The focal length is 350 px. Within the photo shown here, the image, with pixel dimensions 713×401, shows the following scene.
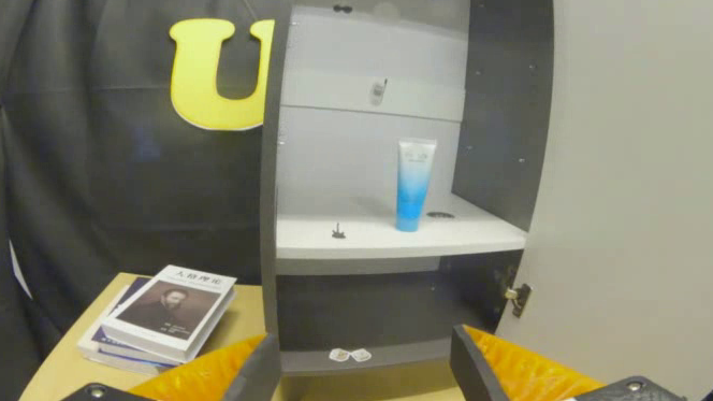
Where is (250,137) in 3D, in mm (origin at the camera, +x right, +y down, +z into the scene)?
(-256, -170, 787)

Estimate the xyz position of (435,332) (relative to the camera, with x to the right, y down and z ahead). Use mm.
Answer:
(131, 256, 533)

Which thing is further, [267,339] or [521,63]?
[521,63]

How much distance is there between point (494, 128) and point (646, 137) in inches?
13.07

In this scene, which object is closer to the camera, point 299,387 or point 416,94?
point 299,387

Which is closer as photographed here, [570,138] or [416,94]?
[570,138]

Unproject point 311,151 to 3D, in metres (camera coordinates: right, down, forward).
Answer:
(-0.087, -0.108, 0.653)

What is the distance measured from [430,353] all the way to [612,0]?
62.2 cm

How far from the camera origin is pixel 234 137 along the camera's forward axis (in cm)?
77.8

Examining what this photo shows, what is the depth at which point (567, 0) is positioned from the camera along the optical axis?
0.341 metres

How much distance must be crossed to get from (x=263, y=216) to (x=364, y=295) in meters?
0.363

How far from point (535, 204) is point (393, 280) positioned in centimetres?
35.4

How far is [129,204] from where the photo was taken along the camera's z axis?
749 millimetres

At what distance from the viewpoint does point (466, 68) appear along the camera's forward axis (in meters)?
0.664

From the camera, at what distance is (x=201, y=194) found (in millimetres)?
794

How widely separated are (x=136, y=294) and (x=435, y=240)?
22.02 inches

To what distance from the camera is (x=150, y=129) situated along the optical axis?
0.722 meters

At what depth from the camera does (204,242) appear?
32.63 inches

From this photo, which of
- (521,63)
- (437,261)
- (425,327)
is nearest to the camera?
(521,63)

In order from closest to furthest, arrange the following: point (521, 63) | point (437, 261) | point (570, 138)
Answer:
point (570, 138)
point (521, 63)
point (437, 261)

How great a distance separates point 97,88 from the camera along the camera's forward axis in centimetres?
65.0

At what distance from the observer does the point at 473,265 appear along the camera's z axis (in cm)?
62.2

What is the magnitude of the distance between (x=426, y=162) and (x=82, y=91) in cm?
86.6
